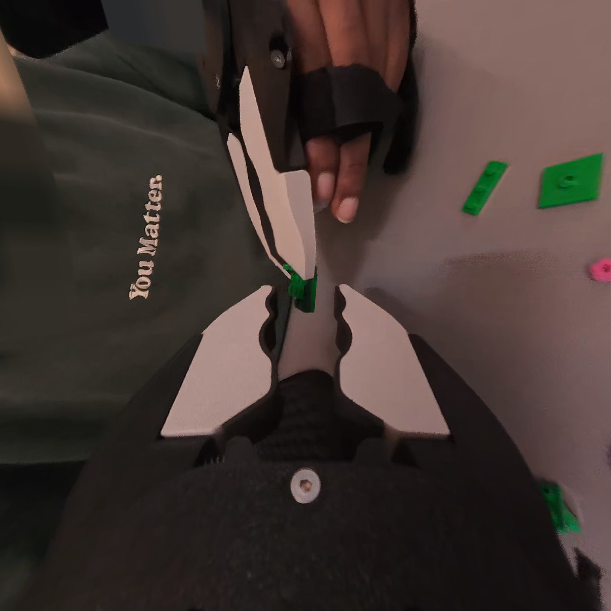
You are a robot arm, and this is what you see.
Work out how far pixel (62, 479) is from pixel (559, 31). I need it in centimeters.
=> 48.0cm
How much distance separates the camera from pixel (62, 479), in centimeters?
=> 25.8cm
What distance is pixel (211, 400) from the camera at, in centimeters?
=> 7.0cm
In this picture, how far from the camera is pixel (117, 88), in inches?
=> 10.5in
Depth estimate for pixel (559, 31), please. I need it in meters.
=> 0.108m
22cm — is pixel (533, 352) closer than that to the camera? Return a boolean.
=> True
